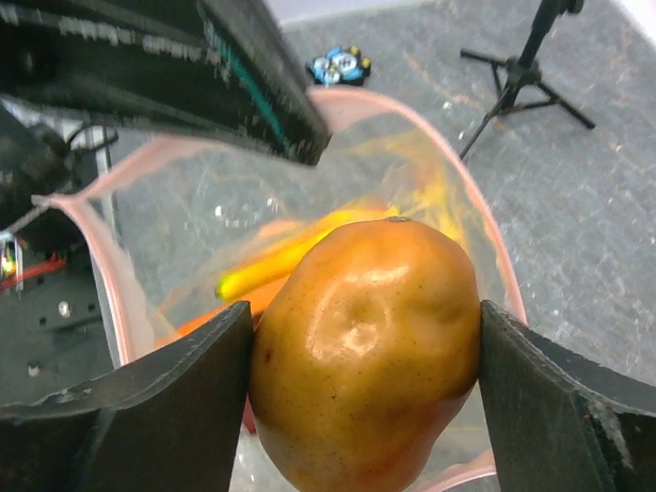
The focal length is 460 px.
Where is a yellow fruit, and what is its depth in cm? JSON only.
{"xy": [366, 354], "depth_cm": 11.1}
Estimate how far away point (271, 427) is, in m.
0.122
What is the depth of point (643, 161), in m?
0.529
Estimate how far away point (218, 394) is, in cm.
11.0
